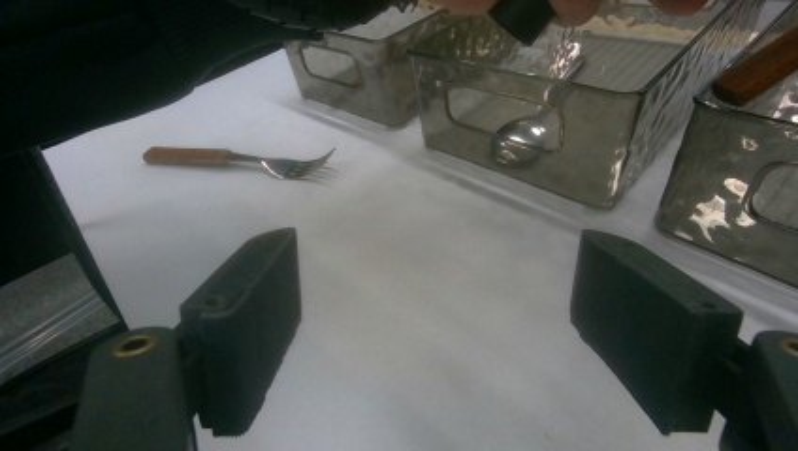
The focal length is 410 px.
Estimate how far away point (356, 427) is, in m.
0.178
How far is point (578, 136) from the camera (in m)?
0.222
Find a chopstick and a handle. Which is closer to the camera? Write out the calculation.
Chopstick: at (768, 66), depth ≈ 16.3 cm
Handle: at (162, 155), depth ≈ 37.8 cm
Compare the depths: 16.3 < 37.8
Answer: chopstick
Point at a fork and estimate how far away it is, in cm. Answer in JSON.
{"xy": [283, 168], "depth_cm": 33.6}
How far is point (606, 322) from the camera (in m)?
0.089
